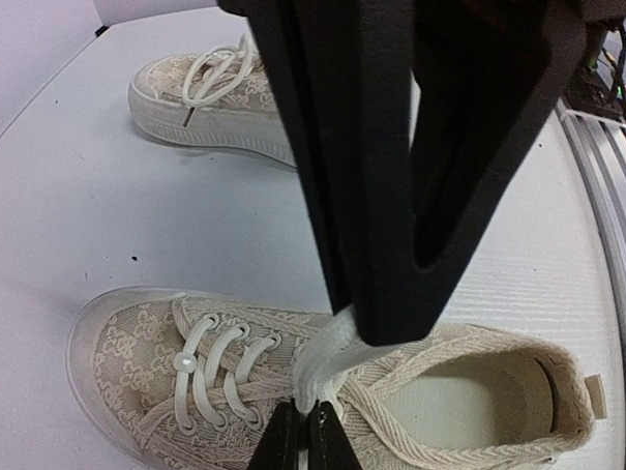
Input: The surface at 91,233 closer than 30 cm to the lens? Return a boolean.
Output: True
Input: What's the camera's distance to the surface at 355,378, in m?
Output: About 0.104 m
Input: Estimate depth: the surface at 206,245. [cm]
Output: About 22.6 cm
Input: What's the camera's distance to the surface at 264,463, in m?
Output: About 0.061 m
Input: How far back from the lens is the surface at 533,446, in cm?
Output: About 8.0 cm
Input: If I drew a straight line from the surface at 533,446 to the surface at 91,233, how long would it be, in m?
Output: About 0.299 m
